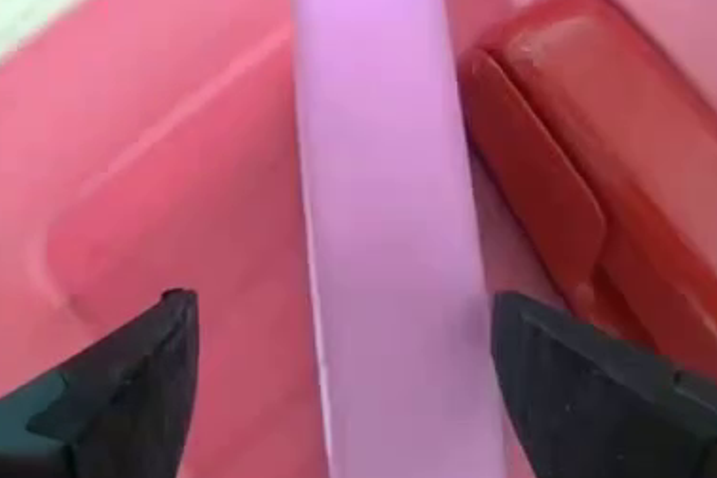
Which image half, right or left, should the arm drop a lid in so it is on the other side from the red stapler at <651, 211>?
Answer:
Left.
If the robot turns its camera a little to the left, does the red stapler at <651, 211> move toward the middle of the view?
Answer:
No.
